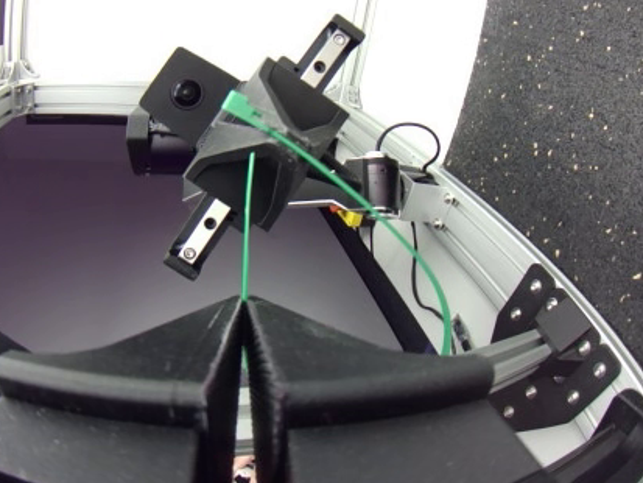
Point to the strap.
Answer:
(245,265)

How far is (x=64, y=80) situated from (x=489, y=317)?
2.805ft

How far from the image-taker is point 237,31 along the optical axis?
0.626 m

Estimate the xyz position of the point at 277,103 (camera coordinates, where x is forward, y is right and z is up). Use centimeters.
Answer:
(12.1, -1.5, 5.0)

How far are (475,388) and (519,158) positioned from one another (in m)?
0.411

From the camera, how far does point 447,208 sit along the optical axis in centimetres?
46.3

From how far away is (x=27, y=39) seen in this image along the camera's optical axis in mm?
448

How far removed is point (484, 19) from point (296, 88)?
0.403 metres

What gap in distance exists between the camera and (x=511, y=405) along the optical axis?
0.328 meters

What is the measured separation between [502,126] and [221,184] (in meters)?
0.384

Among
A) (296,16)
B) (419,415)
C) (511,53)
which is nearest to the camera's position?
(419,415)

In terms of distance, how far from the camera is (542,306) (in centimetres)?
31.3

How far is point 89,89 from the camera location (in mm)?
548

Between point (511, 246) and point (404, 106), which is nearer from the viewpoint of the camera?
point (511, 246)

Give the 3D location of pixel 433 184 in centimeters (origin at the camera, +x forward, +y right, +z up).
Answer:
(46.5, 15.6, 7.4)

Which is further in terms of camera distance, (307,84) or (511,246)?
(511,246)

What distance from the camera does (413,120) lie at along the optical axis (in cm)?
57.9

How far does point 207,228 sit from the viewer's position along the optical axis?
7.01 inches
